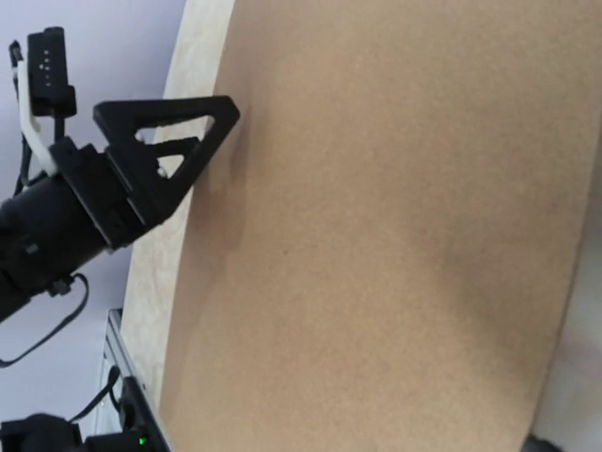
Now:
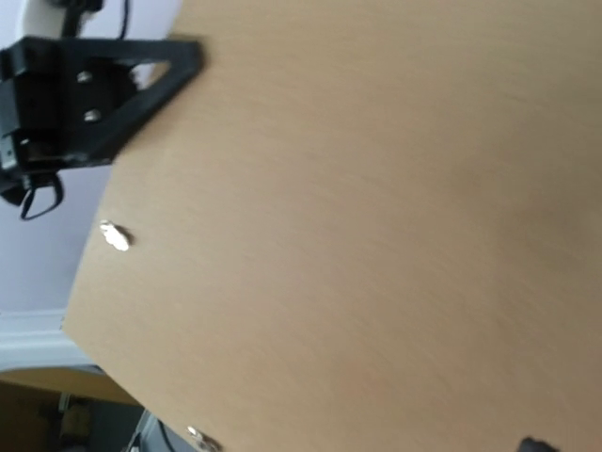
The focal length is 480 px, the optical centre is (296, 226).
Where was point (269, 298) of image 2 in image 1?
out of view
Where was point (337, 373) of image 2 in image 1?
out of view
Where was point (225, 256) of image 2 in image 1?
out of view
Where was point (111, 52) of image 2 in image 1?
moved
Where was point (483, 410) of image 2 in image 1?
out of view
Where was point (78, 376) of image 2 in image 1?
out of view
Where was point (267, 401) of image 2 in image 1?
out of view
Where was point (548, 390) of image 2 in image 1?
out of view
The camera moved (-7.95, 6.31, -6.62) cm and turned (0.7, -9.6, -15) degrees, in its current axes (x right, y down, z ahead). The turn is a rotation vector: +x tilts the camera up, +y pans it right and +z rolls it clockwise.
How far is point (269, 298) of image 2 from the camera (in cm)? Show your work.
In image 1: out of view, so can't triangulate
Depth ≈ 23.2 cm
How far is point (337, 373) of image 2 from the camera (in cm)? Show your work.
In image 1: out of view, so can't triangulate
Depth ≈ 22.6 cm
